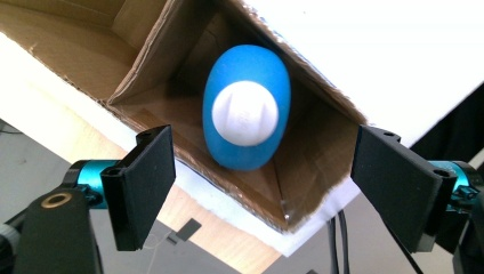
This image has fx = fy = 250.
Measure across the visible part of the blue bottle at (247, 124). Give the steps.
Actual size ≈ 7.8 cm
Opposite edges: (247, 45), (247, 169)
Apparent size = 169 - 45 = 124 px
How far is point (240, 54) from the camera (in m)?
0.139
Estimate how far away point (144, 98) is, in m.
0.192
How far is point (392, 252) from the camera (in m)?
1.164
